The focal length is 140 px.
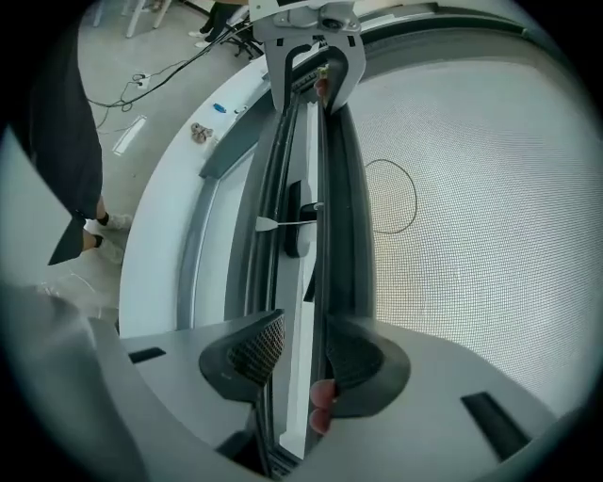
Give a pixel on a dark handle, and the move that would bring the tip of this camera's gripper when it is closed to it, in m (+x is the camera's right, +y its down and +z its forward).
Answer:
[292, 231], offset (-0.009, -0.067, 0.084)

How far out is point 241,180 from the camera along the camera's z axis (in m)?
0.557

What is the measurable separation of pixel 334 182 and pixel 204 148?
0.998 metres

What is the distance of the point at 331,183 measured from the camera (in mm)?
127

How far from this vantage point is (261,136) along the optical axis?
0.293 m

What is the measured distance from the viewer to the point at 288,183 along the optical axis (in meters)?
0.215

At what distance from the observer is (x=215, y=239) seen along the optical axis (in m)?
0.570

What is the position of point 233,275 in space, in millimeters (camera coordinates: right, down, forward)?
(-101, 48, 185)

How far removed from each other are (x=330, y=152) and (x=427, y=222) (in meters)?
0.140

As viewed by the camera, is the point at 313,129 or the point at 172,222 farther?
the point at 172,222

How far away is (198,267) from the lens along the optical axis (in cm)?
61.9

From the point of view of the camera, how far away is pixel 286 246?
189 mm

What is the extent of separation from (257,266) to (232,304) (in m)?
0.065

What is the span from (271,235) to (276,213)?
3.4cm

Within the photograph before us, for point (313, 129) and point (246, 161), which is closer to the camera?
point (313, 129)

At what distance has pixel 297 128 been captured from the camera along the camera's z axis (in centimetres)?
25.2

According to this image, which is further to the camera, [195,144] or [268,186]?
[195,144]

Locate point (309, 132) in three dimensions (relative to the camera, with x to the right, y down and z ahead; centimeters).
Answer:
(1.2, -25.4, 28.1)
